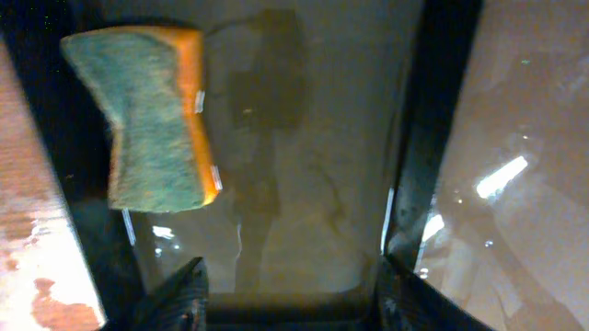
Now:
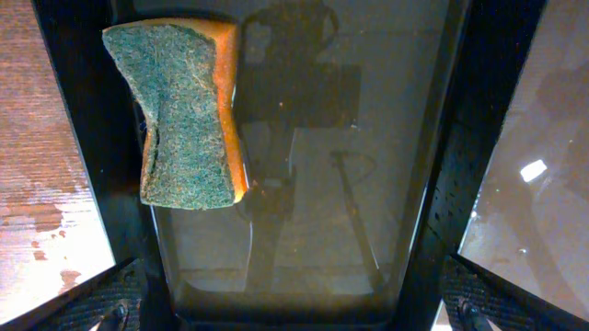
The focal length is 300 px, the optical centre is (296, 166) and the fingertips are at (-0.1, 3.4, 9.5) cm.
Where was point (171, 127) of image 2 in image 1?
[138, 132]
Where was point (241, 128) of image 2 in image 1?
[211, 133]
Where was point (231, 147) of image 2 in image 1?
[200, 150]
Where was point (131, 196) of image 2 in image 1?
[103, 201]
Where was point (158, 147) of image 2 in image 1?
[126, 152]
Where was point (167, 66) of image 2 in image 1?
[131, 73]
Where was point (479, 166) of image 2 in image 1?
[435, 163]
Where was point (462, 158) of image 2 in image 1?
[420, 154]
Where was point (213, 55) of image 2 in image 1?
[176, 62]
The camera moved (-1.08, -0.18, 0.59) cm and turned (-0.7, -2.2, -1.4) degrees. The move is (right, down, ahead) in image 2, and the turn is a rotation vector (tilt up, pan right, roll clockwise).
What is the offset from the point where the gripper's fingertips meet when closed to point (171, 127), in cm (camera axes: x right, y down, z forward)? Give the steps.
Match in image 1: (138, 132)
Lens distortion: small
With the camera's turn undone = (138, 132) rotated by (0.7, 2.2, 1.4) degrees = (153, 125)
Shift in x = 153 - 171 = -18 px
Pixels from centre = 153 - 296 = -143 px
Depth = (focal length * move right - pixels from centre * move ahead) / shift = (300 * (-1.08) - (-143) * 0.59) / (-18) = (-324 - (-84.37)) / (-18) = -239.63 / (-18) = 13.3 cm
Right of the camera = (x - centre x) * depth / focal length = (171 - 296) * 13.3 / 300 = -5.5 cm
Down from the camera = (y - centre y) * depth / focal length = (127 - 166) * 13.3 / 300 = -1.7 cm
Offset = (right, down, depth) - fingertips = (-5.5, -1.7, 13.3) - (-0.1, 3.4, 9.5) = (-5.4, -5.1, 3.8) cm
Between the fingers? no
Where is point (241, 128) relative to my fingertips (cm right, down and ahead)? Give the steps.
Match in image 1: (211, 133)
Lens distortion: small
With the camera's turn undone = (211, 133) rotated by (0.7, 2.2, 1.4) degrees = (224, 128)
Shift in x = 224 - 241 = -17 px
Pixels from centre = 224 - 296 = -72 px
Depth = (focal length * move right - pixels from centre * move ahead) / shift = (300 * (-1.08) - (-72) * 0.59) / (-17) = (-324 - (-42.48)) / (-17) = -281.52 / (-17) = 16.6 cm
Right of the camera = (x - centre x) * depth / focal length = (241 - 296) * 16.6 / 300 = -3.0 cm
Down from the camera = (y - centre y) * depth / focal length = (128 - 166) * 16.6 / 300 = -2.1 cm
Offset = (right, down, depth) - fingertips = (-3.0, -2.1, 16.6) - (-0.1, 3.4, 9.5) = (-2.9, -5.5, 7.1) cm
Between the fingers? no
